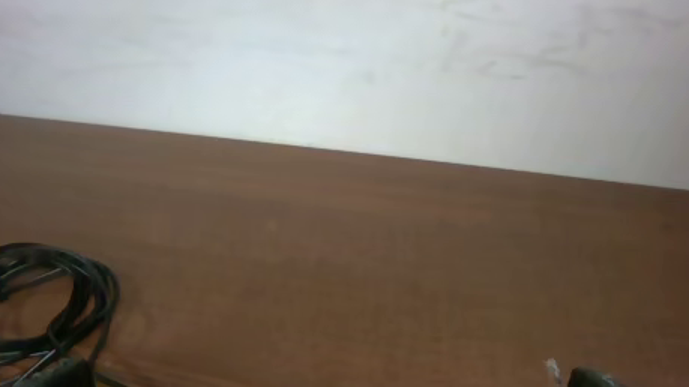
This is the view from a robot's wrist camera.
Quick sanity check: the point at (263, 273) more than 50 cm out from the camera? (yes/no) No.
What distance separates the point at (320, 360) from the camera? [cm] 31.9 cm.
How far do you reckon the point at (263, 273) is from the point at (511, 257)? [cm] 22.1 cm.
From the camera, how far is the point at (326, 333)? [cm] 34.1 cm.
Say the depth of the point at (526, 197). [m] 0.552 m.
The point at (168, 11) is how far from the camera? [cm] 59.9 cm.
